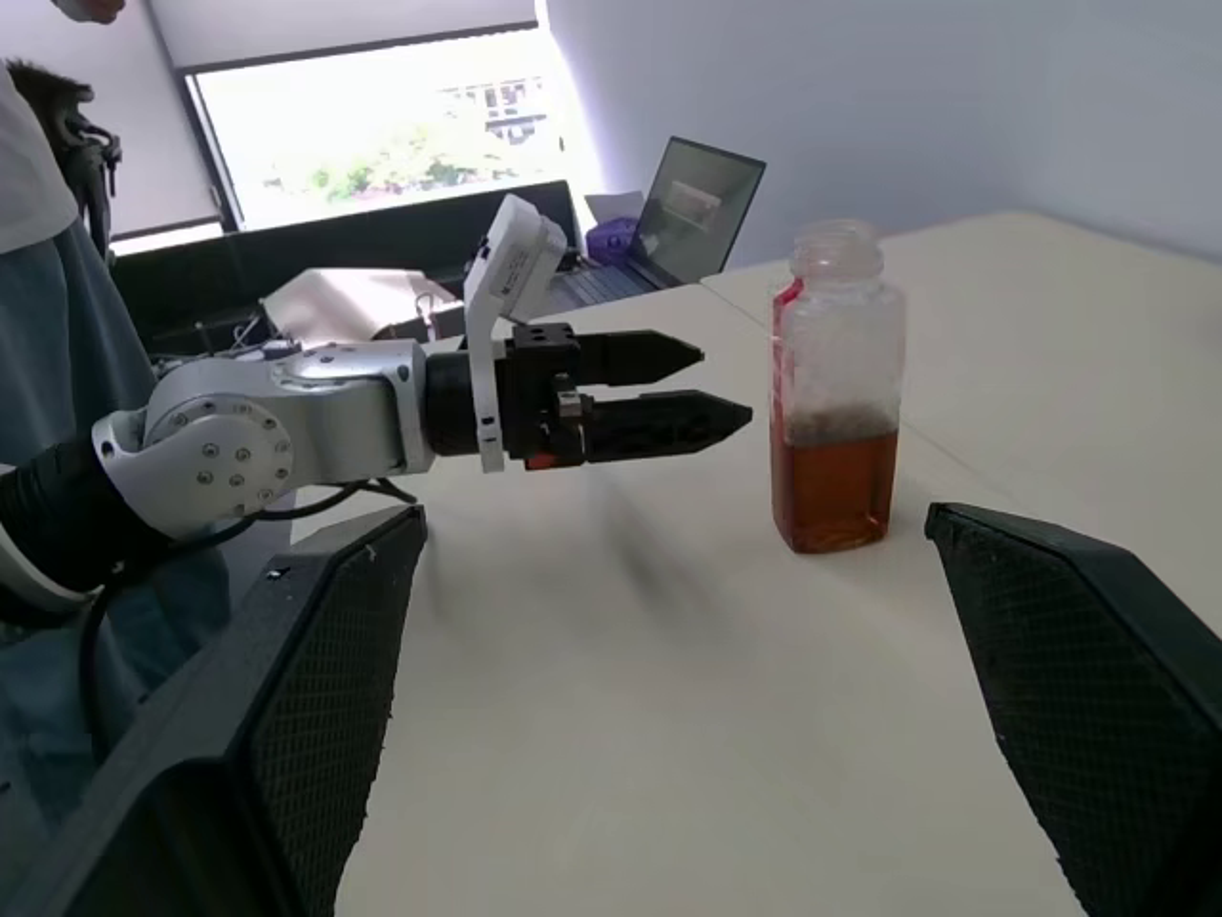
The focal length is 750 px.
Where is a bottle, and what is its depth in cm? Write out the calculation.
Pixel: (837, 409)
Opposite edges: (835, 551), (841, 223)
Size in pixels = √((841 − 835)² + (551 − 223)²) = 328 px
Real size ≈ 15.7 cm
Distance from the camera = focal length × real size ÷ size in pixels = 750 × 15.7 ÷ 328 = 35.9 cm
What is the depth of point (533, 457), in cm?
33.9
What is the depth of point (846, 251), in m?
0.324
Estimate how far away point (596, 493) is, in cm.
44.4
